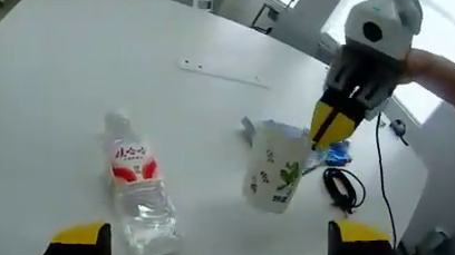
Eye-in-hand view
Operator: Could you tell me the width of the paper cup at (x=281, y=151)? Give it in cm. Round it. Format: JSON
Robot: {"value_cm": 5}
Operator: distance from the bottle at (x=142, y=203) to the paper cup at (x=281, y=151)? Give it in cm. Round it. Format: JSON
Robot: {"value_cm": 14}
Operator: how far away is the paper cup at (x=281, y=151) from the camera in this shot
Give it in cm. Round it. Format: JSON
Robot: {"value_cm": 21}
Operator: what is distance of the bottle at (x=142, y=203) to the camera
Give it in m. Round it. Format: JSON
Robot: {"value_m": 0.20}
